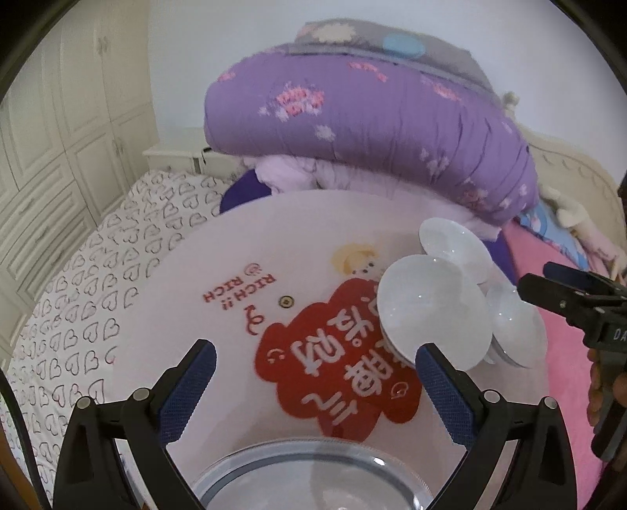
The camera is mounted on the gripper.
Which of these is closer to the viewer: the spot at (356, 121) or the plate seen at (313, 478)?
plate seen at (313, 478)
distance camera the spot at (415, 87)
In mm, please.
433
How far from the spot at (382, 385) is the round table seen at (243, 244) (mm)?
244
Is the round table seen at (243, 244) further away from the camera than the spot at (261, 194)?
no
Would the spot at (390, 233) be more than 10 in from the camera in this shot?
yes
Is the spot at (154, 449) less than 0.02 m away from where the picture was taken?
no
